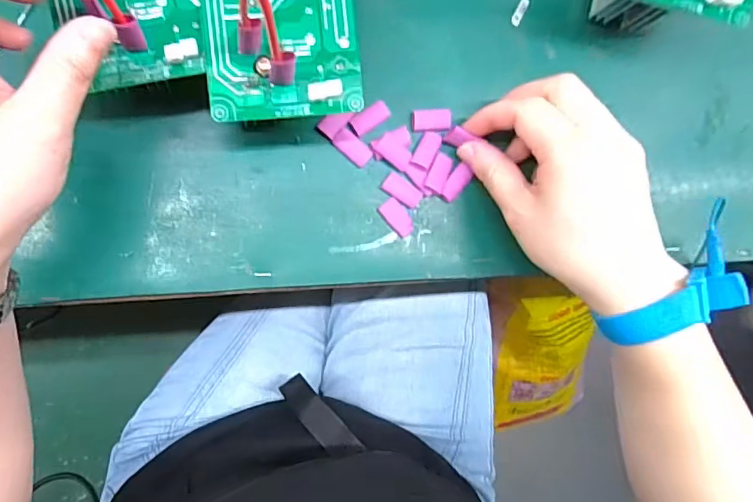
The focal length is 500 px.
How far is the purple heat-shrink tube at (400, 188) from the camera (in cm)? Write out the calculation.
Opposite edges: (384, 179), (421, 202)
Physical span ≈ 2.7 cm
Apparent span = √((421 − 384)² + (202 − 179)²) = 44 px
Distance from the camera = focal length × physical span / apparent span = 500 × 2.7 / 44 = 30.7 cm
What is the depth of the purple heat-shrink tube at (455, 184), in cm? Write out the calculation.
Opposite edges: (469, 167), (442, 198)
Physical span ≈ 2.6 cm
Apparent span = √((469 − 442)² + (198 − 167)²) = 41 px
Distance from the camera = focal length × physical span / apparent span = 500 × 2.6 / 41 = 31.7 cm
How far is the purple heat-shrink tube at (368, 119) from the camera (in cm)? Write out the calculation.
Opposite edges: (352, 129), (388, 107)
Physical span ≈ 2.6 cm
Apparent span = √((388 − 352)² + (129 − 107)²) = 42 px
Distance from the camera = focal length × physical span / apparent span = 500 × 2.6 / 42 = 31.0 cm
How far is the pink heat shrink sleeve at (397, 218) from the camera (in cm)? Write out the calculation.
Opposite edges: (382, 203), (412, 232)
Physical span ≈ 2.7 cm
Apparent span = √((412 − 382)² + (232 − 203)²) = 42 px
Distance from the camera = focal length × physical span / apparent span = 500 × 2.7 / 42 = 32.1 cm
